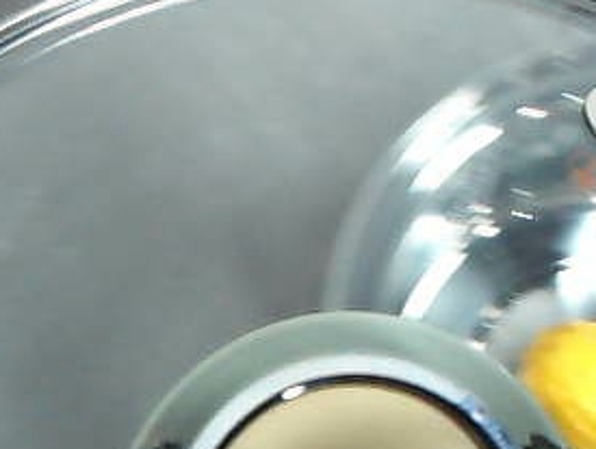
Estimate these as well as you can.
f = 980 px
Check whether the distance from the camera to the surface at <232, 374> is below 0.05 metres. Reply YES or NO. NO.
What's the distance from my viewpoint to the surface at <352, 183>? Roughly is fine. It's 50 centimetres away.
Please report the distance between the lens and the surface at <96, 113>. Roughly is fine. It's about 52 centimetres away.
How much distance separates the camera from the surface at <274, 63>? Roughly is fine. Looks like 53 centimetres.
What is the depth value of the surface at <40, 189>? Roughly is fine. Close to 50 centimetres.
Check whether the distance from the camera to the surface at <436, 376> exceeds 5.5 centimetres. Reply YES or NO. YES.
